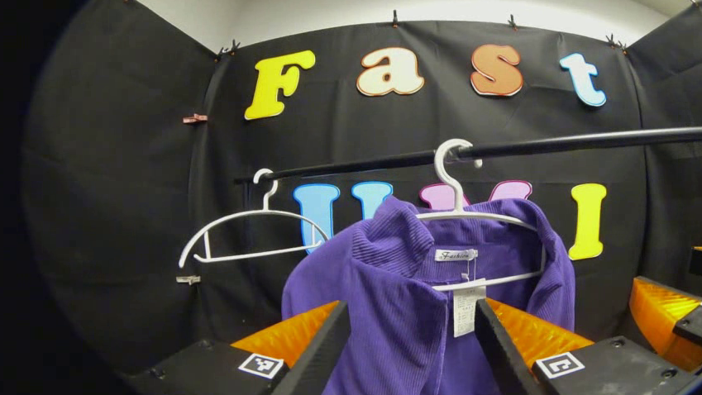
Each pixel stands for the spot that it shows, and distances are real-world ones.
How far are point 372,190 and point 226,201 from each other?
0.58 meters

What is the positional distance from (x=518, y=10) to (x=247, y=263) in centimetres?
205.4

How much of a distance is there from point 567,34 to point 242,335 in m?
2.07

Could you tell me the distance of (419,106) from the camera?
0.81 m

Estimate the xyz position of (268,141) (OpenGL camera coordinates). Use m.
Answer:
(-0.313, 0.223, -0.927)

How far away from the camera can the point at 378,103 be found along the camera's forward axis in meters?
0.84

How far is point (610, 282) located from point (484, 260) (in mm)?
817

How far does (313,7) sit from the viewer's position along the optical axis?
134.5 cm

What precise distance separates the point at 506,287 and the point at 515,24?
1154 mm

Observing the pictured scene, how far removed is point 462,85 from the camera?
774 millimetres

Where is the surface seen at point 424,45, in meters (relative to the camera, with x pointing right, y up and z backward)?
(0.246, 0.654, -0.814)

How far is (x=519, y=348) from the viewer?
0.255ft

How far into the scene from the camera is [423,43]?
815mm

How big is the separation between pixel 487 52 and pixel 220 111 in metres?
1.12

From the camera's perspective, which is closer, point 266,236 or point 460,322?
point 460,322

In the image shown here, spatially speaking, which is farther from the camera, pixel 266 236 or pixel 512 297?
pixel 266 236

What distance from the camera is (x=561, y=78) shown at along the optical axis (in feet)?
2.18

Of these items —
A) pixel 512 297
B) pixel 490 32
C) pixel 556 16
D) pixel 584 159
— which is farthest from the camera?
pixel 556 16

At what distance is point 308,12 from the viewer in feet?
4.43

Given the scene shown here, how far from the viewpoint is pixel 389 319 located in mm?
248

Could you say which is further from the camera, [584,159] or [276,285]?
[276,285]

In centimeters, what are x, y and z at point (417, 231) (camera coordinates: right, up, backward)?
(6.2, -3.8, -24.6)

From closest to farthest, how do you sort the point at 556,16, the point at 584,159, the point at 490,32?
the point at 584,159, the point at 490,32, the point at 556,16
